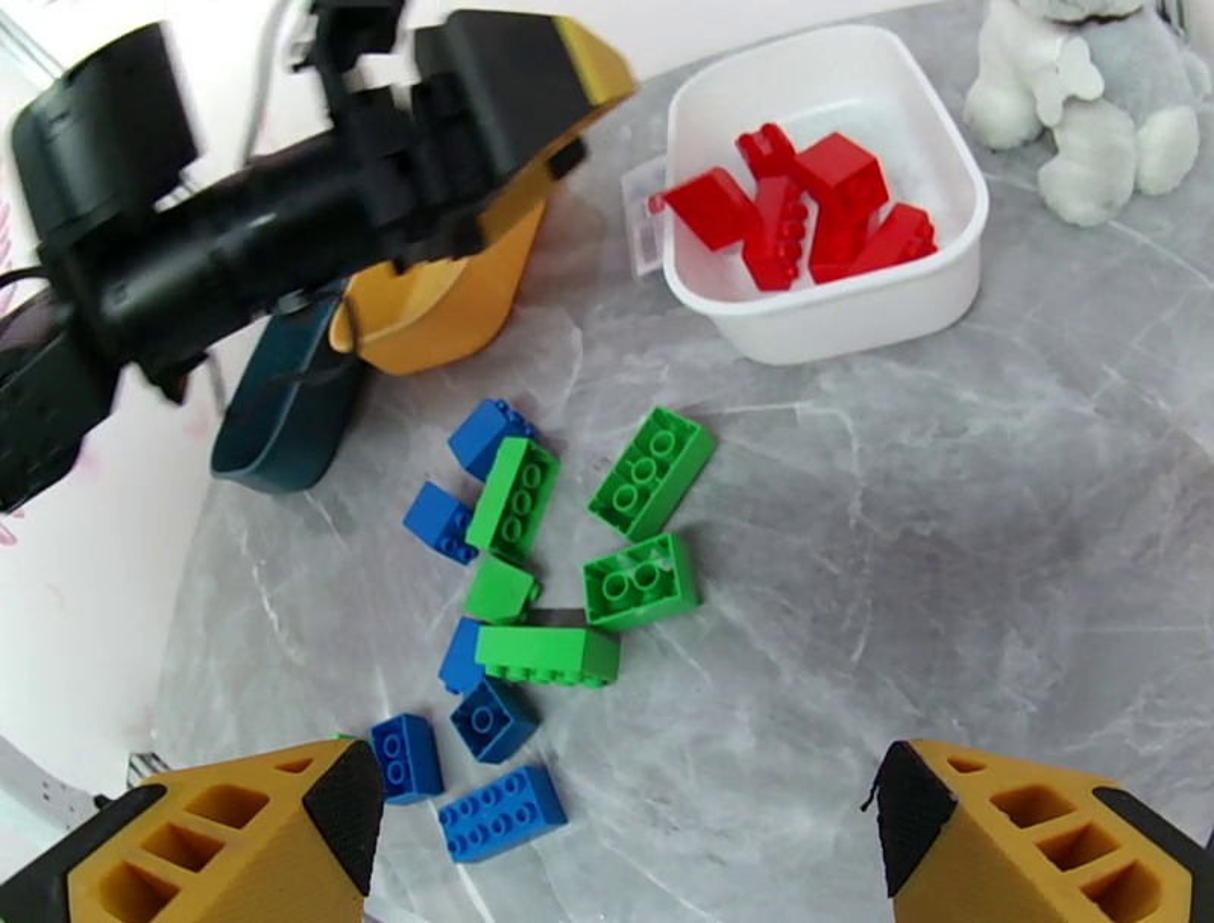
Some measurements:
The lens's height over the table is 10.3 in.
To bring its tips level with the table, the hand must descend 6.8 in.
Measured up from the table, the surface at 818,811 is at 0.0 in.
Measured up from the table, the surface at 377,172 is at 8.4 in.
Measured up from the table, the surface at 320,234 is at 8.2 in.
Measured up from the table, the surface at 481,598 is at 1.0 in.
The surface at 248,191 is 9.3 in above the table.
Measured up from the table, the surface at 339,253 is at 7.8 in.
